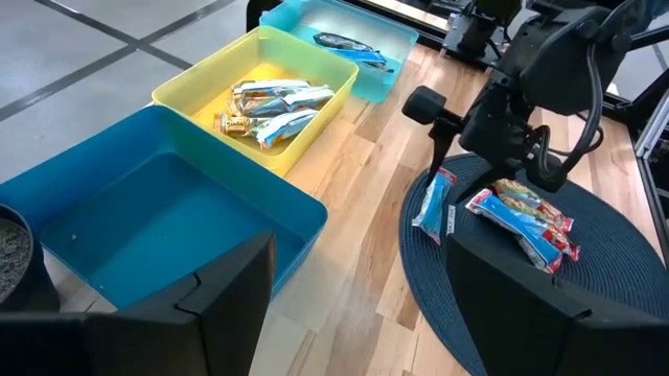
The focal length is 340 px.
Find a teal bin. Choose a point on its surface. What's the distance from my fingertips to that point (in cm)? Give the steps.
Where the fingertips would meet: pixel (368, 250), depth ≈ 11.0 cm
Teal bin: pixel (140, 204), depth ≈ 38.5 cm
Ahead = object depth - fingertip depth = 38.5 - 11.0 = 27.5 cm
Right of the fingertips ≈ -23.4 cm
Down from the fingertips ≈ -0.4 cm
Straight-line distance = √(ahead² + right² + down²) = √(27.5² + (-23.4)² + (-0.4)²) = 36.1 cm
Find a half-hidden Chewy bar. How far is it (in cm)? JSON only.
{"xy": [425, 220], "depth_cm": 42.4}
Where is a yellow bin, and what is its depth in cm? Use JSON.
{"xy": [268, 53], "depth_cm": 58.6}
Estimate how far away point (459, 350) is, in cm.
34.6
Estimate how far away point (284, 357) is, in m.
0.315
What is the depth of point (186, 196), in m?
0.404
